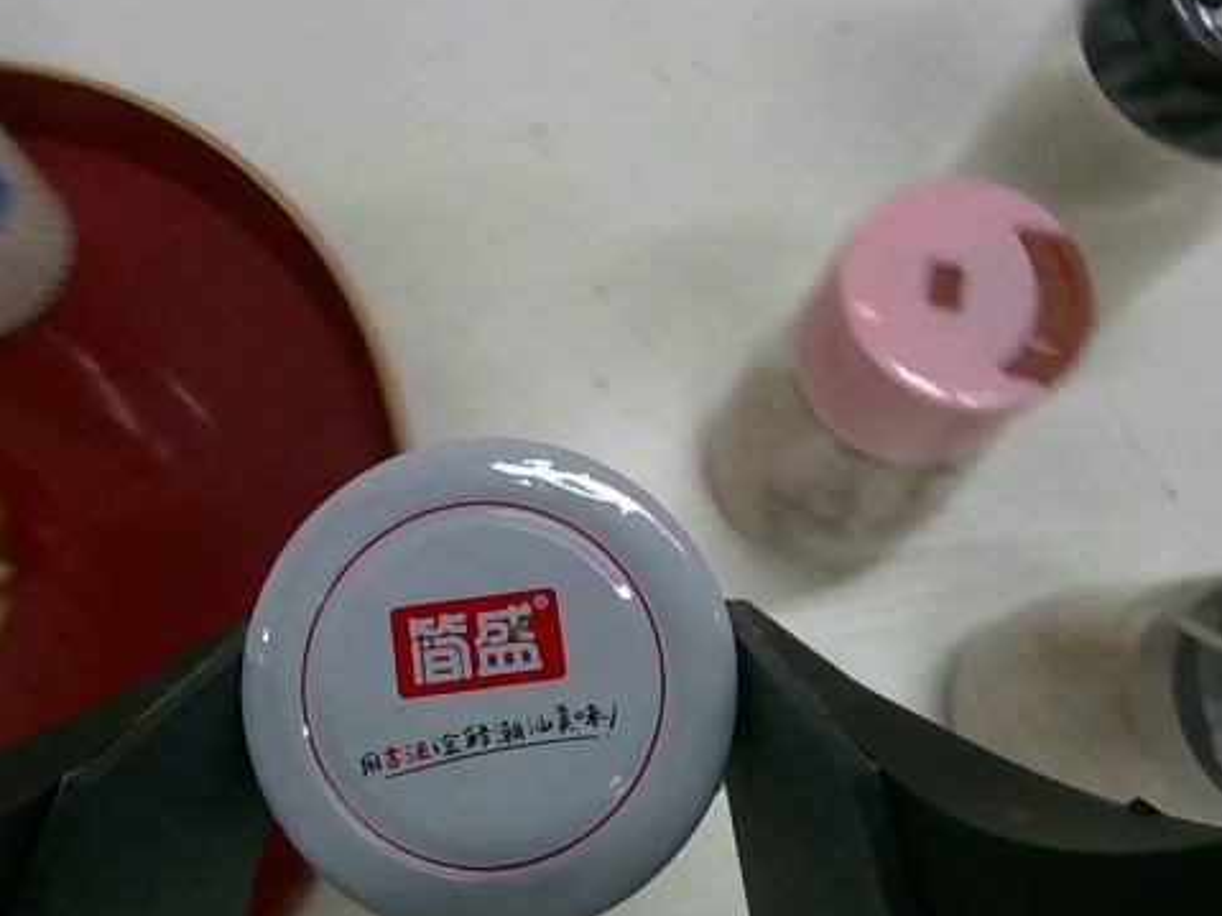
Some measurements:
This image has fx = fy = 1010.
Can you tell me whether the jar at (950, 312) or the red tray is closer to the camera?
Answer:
In the comparison between the jar at (950, 312) and the red tray, the closer to the camera is the jar.
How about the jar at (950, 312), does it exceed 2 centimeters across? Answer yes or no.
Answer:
Yes.
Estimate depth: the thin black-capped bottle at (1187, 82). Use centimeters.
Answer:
In this image, the depth of the thin black-capped bottle at (1187, 82) is roughly 19.7 centimeters.
